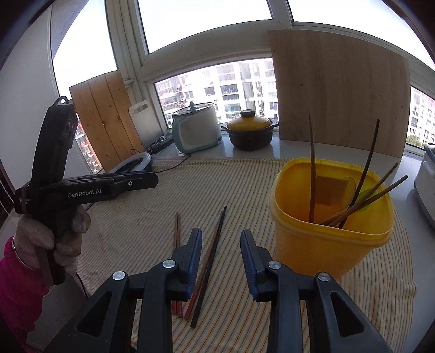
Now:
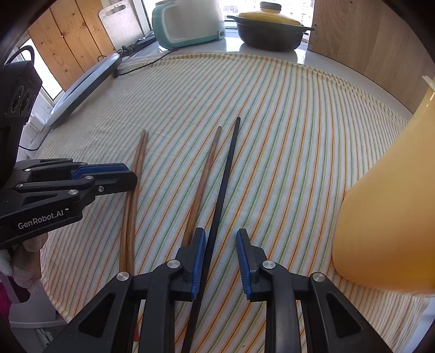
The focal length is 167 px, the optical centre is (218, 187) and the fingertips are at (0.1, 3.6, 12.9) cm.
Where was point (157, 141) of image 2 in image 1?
[186, 219]
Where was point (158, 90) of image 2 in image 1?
[183, 188]
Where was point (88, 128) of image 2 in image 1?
[137, 207]
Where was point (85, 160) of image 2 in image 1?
[139, 226]
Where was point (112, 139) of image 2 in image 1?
[158, 216]
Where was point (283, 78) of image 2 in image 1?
[257, 174]
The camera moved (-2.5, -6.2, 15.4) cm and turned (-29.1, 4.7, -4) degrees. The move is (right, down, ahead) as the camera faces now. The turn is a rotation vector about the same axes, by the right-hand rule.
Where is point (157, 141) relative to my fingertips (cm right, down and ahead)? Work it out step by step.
Match in image 1: (186, 219)
Lens distortion: too large to triangulate
Depth by eye ≈ 17.0 cm
Right of the camera ≈ -6.8 cm
Down from the camera ≈ -5.1 cm
Offset = (right, down, depth) - fingertips = (-6.8, -5.1, 17.0) - (0.1, 3.6, 12.9) = (-6.9, -8.7, 4.1) cm
Between the fingers? no
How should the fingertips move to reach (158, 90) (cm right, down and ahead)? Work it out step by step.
Match in image 1: (183, 188)
Lens distortion: too large to triangulate
Depth by eye ≈ 21.2 cm
Right of the camera ≈ -9.2 cm
Down from the camera ≈ -14.8 cm
Offset = (right, down, depth) - fingertips = (-9.2, -14.8, 21.2) - (0.1, 3.6, 12.9) = (-9.3, -18.4, 8.3) cm
Between the fingers? no
